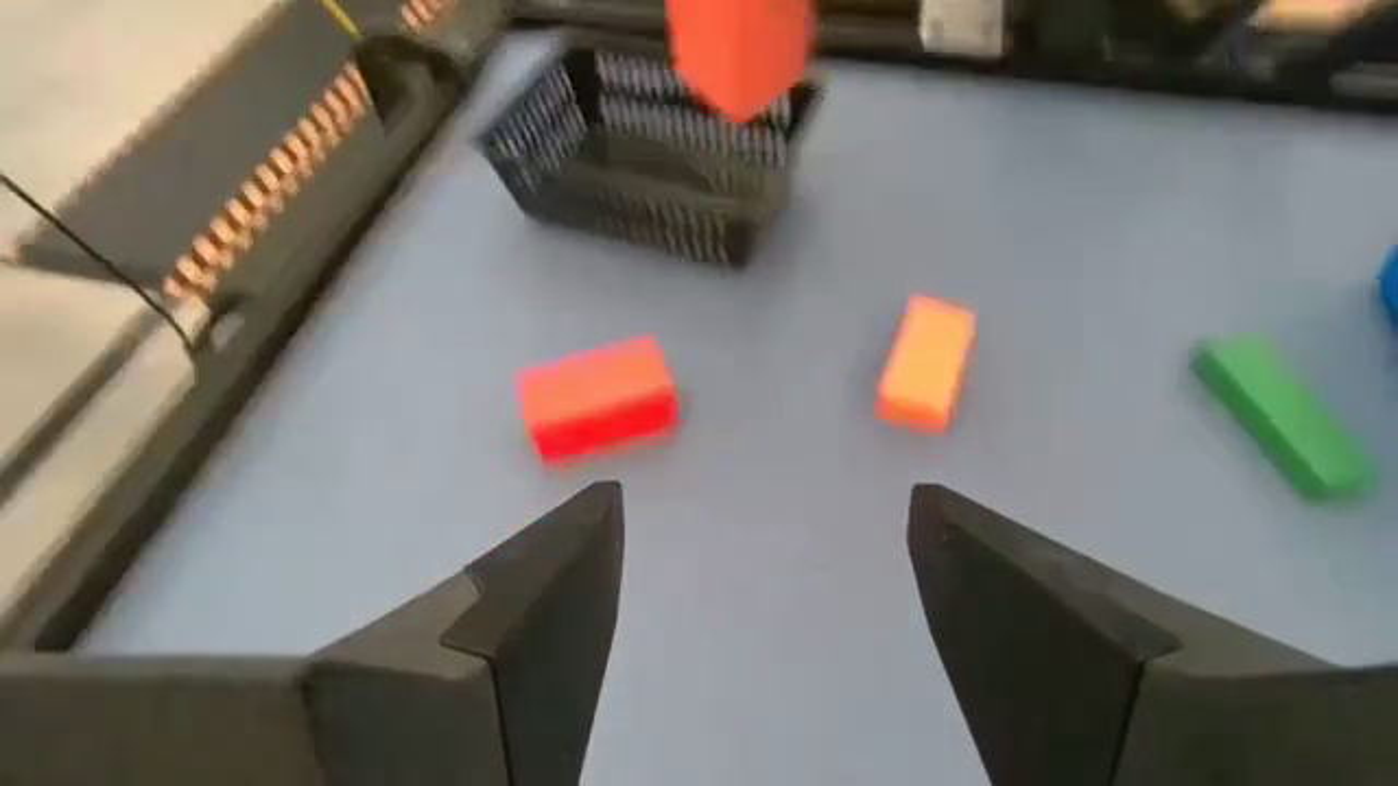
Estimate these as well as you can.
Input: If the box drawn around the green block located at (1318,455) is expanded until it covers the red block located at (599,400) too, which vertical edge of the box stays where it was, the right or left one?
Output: right
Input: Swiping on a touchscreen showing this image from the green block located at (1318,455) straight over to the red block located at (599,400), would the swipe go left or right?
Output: left
